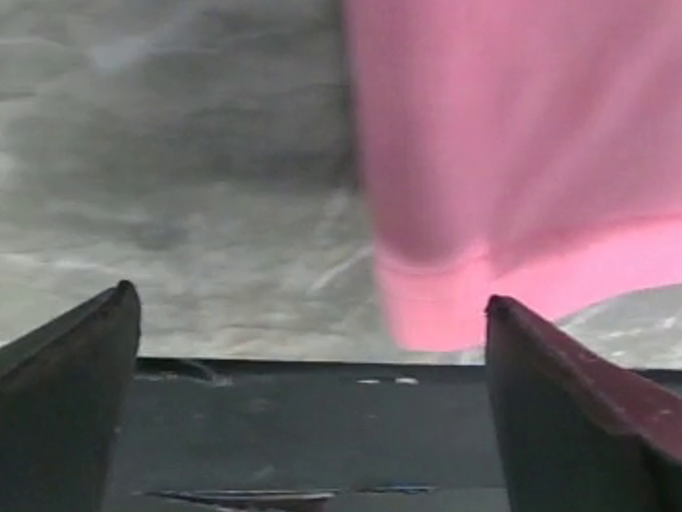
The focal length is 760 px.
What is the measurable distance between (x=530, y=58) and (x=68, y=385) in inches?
3.74

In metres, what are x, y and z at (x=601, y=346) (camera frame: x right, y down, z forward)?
(0.073, 0.025, 0.214)

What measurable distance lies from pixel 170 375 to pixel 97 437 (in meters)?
0.07

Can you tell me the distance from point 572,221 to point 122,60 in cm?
10.2

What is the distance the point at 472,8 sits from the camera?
124 mm

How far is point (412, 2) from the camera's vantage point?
122 millimetres

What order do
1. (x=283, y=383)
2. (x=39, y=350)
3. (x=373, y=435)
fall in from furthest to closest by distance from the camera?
(x=373, y=435) → (x=283, y=383) → (x=39, y=350)

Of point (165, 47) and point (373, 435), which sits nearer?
point (165, 47)

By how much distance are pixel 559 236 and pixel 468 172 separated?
3.3cm

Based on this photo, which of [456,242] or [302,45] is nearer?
[302,45]

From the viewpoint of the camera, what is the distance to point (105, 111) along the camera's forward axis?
133mm

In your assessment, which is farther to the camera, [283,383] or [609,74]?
[283,383]

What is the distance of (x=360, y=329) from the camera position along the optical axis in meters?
0.20

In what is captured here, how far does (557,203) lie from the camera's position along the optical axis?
0.17 meters

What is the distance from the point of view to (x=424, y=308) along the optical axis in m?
0.19

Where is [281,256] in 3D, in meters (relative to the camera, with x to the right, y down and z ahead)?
(-0.013, 0.000, 0.169)

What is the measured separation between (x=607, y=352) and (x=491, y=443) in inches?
2.07

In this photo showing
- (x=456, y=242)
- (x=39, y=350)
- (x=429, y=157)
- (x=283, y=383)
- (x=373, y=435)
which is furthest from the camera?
(x=373, y=435)

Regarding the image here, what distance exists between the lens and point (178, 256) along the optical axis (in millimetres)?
166

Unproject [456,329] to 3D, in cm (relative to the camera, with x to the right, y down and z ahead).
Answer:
(3.0, 1.9, 19.8)

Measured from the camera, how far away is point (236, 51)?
0.413 feet

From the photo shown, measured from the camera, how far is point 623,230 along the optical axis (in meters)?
0.17

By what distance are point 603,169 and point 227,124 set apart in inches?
3.11
